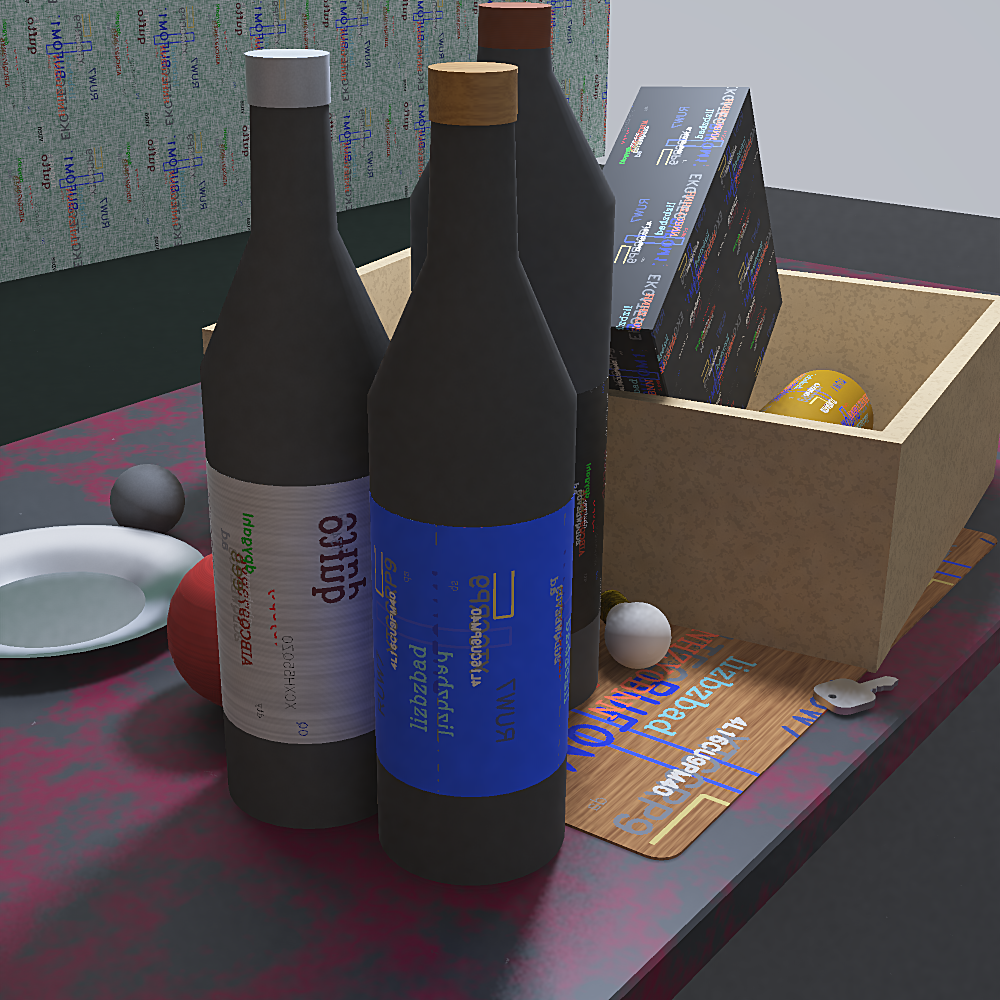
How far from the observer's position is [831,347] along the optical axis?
1.012m

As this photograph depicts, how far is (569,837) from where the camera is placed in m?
0.625

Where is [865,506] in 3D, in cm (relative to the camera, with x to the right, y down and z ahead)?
(17.3, 0.3, 72.9)

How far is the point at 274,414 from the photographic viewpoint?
1.836 ft

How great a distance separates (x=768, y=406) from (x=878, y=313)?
113mm

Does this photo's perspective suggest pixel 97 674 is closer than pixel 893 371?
Yes

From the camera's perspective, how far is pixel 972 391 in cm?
86.4

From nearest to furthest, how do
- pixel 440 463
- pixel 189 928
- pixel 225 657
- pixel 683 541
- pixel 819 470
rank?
pixel 440 463 → pixel 189 928 → pixel 225 657 → pixel 819 470 → pixel 683 541

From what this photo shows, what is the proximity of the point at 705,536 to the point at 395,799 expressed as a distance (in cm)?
25.0

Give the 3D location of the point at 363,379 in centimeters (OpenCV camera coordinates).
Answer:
(-5.0, -4.4, 56.7)

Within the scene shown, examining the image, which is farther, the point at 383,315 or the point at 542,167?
the point at 383,315

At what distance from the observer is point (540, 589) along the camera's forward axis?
55.5cm

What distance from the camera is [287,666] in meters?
0.599

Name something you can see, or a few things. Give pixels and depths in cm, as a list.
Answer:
- ball [147, 498]: 87.7 cm
- bulb [634, 631]: 73.7 cm

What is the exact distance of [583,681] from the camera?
28.31 inches

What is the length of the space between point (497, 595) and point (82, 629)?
0.319 metres

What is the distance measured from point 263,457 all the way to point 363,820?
0.166 metres

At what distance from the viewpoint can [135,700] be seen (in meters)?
0.725
